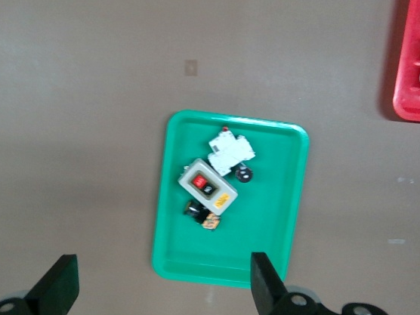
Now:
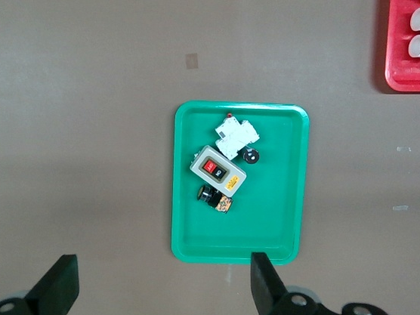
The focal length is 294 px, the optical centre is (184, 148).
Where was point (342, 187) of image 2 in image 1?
[337, 214]
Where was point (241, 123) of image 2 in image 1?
[237, 138]
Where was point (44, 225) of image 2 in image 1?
[20, 226]
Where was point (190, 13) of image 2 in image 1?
[194, 17]
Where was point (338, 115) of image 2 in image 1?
[339, 138]
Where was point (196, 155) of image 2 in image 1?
[186, 167]
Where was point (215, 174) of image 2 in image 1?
[204, 190]
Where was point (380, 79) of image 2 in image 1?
[387, 105]
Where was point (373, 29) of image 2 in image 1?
[385, 52]
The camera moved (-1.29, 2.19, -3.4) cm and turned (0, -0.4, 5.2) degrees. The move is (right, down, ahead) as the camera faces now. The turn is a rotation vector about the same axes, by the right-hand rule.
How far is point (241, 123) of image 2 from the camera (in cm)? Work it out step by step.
In image 1: (237, 138)
Lens distortion: small
With the camera's turn undone = (237, 138) rotated by (0, 0.4, -5.2) degrees = (238, 133)
Disparity in y = 133 - 123 = 10 px
Pixels from centre = 133 - 148 = -15 px
Depth = (focal length × move down - pixels from centre × move ahead) / disparity = (294 × 2.19 - (-15) × (-3.4)) / 10 = (643.86 - 51) / 10 = 592.86 / 10 = 59.3 cm
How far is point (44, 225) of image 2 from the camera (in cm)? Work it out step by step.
In image 1: (20, 226)
Lens distortion: small
With the camera's turn undone = (20, 226) rotated by (0, 0.4, -5.2) degrees = (30, 240)
Disparity in y = 240 - 225 = 15 px
Pixels from centre = 240 - 148 = 92 px
Depth = (focal length × move down - pixels from centre × move ahead) / disparity = (294 × 2.19 - 92 × (-3.4)) / 15 = (643.86 - (-312.8)) / 15 = 956.66 / 15 = 63.8 cm
